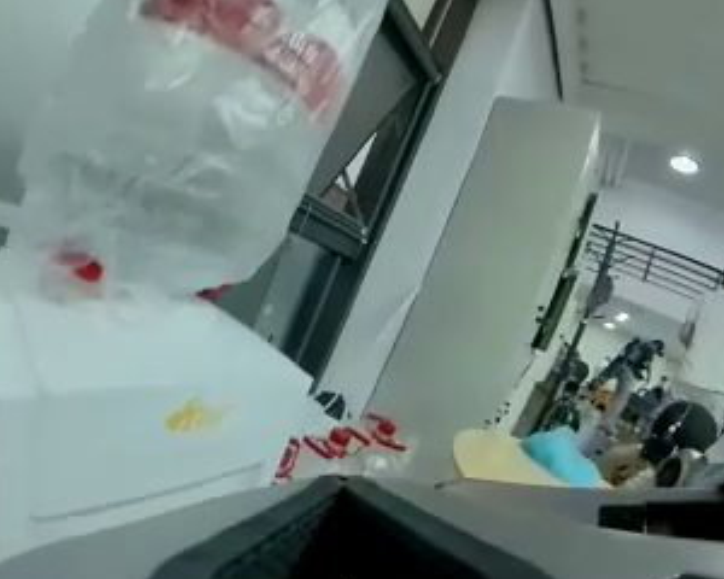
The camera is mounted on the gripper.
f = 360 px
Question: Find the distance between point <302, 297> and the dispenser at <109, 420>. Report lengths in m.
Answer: 1.42 m

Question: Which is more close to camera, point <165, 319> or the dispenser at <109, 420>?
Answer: The dispenser at <109, 420>

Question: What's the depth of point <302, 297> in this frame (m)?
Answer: 1.61 m

